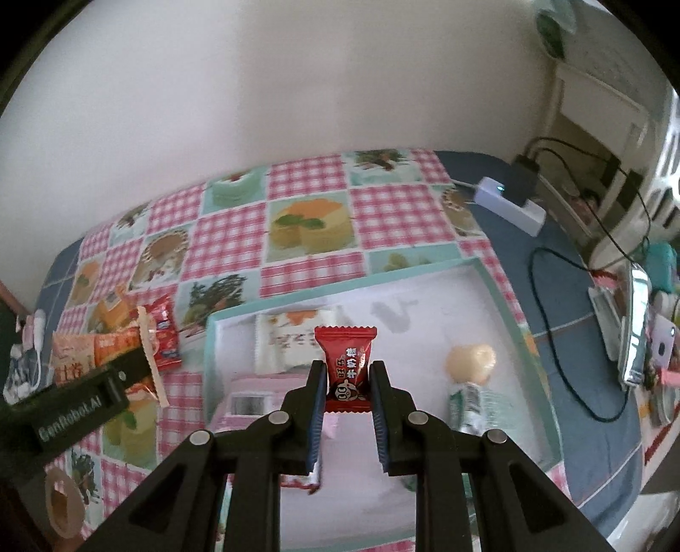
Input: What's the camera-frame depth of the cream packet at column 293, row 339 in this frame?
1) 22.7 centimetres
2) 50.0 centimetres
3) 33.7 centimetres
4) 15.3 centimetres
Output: 1
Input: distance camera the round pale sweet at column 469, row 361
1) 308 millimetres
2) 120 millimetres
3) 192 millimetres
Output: 3
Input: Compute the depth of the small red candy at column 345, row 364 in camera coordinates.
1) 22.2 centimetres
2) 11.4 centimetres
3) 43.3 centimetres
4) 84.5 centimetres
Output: 2
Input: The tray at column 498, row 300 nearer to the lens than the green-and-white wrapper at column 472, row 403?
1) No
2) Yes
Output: 1
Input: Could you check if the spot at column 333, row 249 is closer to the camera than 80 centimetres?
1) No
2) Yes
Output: 2
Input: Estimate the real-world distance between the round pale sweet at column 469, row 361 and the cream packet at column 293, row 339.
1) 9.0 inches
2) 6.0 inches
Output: 2
